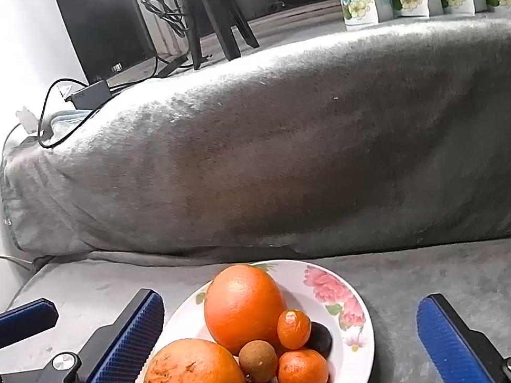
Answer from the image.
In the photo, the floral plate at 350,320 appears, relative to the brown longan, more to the right.
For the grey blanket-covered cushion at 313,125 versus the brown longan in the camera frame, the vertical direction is up.
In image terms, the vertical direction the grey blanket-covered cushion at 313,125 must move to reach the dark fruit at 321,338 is down.
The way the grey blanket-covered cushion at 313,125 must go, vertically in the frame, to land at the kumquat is down.
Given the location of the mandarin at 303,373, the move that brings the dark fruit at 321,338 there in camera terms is 1.4 cm to the left, 1.0 cm down and 3.6 cm back.
